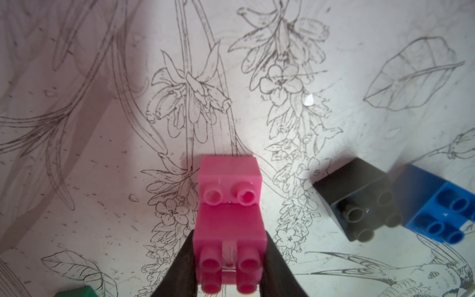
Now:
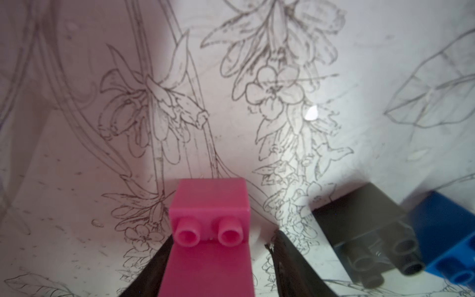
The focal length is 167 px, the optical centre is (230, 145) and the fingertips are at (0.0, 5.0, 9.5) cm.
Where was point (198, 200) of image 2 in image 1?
[223, 169]
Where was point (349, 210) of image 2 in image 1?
[342, 175]
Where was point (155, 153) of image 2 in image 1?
[188, 134]
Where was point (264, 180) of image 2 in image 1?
[273, 156]
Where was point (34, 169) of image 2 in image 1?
[89, 149]
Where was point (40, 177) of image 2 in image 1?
[93, 156]
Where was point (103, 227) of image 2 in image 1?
[138, 202]
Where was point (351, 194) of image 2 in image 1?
[343, 167]
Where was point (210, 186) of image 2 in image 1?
[230, 160]
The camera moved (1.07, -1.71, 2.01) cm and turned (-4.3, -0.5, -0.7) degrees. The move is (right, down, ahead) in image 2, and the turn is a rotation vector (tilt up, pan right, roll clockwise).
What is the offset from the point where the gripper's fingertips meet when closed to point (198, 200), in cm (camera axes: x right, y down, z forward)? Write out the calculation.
Same point in image 1: (223, 169)
Lens distortion: small
With the camera's turn undone = (223, 169) rotated by (4.3, 0.5, 0.7) degrees = (224, 156)
Parallax in y = 156 - 200 = -44 px
Pixels from centre = 156 - 145 = 11 px
Depth = (focal length · move down - pixels from centre · move ahead) / parallax = (167 · (-1.71) - 11 · 2.01) / (-44) = (-285.57 - 22.11) / (-44) = -307.68 / (-44) = 7.0 cm
Right of the camera = (x - centre x) · depth / focal length = (198 - 230) · 7.0 / 167 = -1.3 cm
Down from the camera = (y - centre y) · depth / focal length = (200 - 145) · 7.0 / 167 = 2.3 cm
From the fingertips = (right, down, depth) - fingertips = (-1.3, 2.3, 7.0) - (0.0, 5.0, 9.5) = (-1.3, -2.7, -2.5) cm
Would the fingertips close on that exact spot? no
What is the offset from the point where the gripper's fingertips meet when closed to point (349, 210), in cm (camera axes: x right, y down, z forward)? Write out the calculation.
Same point in image 1: (342, 175)
Lens distortion: small
With the camera's turn undone = (342, 175) rotated by (4.3, 0.5, 0.7) degrees = (343, 164)
Parallax in y = 164 - 210 = -46 px
Pixels from centre = 164 - 145 = 19 px
Depth = (focal length · move down - pixels from centre · move ahead) / parallax = (167 · (-1.71) - 19 · 2.01) / (-46) = (-285.57 - 38.19) / (-46) = -323.76 / (-46) = 7.0 cm
Right of the camera = (x - centre x) · depth / focal length = (349 - 230) · 7.0 / 167 = 5.0 cm
Down from the camera = (y - centre y) · depth / focal length = (210 - 145) · 7.0 / 167 = 2.7 cm
From the fingertips = (right, down, depth) - fingertips = (5.0, 2.7, 7.0) - (0.0, 5.0, 9.5) = (5.0, -2.3, -2.5) cm
Would the fingertips close on that exact spot? no
